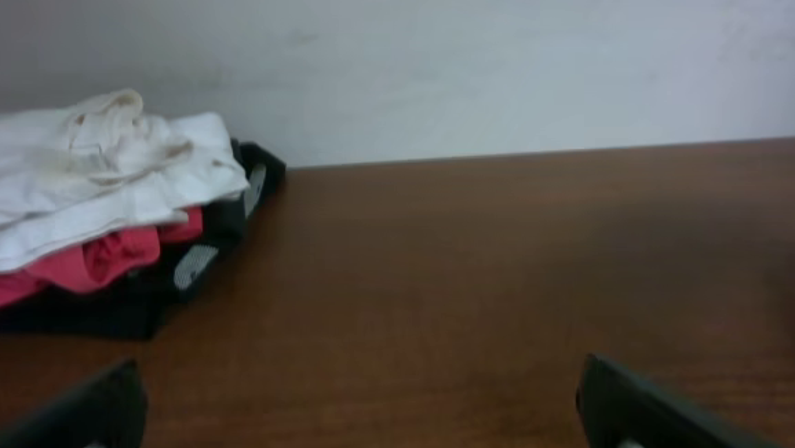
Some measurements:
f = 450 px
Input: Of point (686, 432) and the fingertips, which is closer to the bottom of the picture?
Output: Point (686, 432) is nearer the bottom of the picture than the fingertips.
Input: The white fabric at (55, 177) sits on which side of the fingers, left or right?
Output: Left, that's it.
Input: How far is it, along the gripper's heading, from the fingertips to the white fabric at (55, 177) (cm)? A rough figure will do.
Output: Something like 24cm.
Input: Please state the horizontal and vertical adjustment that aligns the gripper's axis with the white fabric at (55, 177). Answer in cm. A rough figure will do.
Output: It's 23cm to the left and 4cm down in the gripper's frame.
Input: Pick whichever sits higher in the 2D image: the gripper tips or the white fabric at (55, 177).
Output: The white fabric at (55, 177) is higher in the 2D image.
